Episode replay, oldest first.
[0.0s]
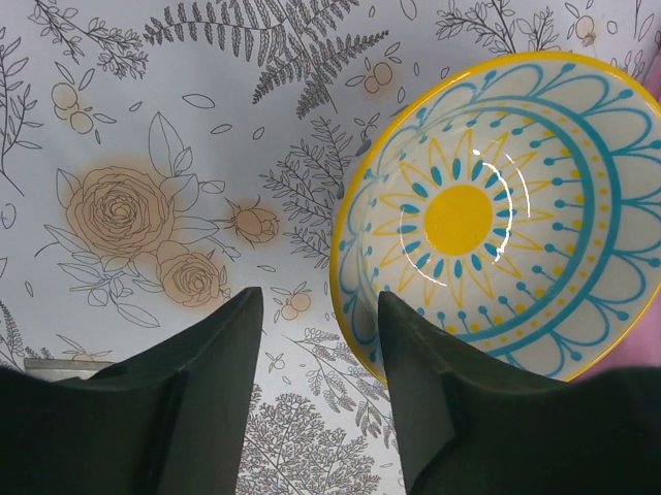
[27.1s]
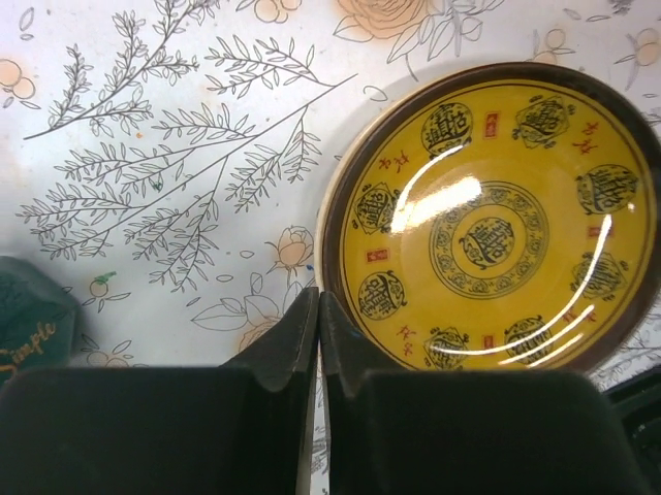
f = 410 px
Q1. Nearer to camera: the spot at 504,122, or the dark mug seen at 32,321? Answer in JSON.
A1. {"result": "dark mug seen at 32,321"}

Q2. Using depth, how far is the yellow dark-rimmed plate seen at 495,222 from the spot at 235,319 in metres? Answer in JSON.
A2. {"result_m": 0.129}

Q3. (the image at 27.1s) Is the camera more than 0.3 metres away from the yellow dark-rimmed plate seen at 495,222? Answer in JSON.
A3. {"result": false}

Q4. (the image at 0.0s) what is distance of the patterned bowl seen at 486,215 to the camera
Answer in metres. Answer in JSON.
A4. {"result_m": 0.172}

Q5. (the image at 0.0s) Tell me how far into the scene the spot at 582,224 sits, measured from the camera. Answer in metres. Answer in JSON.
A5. {"result_m": 0.157}

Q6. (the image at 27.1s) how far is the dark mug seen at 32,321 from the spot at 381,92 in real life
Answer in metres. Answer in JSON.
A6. {"result_m": 0.161}

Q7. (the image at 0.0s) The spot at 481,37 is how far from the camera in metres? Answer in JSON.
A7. {"result_m": 0.170}

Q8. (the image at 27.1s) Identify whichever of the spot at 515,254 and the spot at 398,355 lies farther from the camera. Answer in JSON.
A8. {"result": "spot at 515,254"}

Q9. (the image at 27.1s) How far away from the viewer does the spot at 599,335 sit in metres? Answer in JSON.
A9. {"result_m": 0.186}

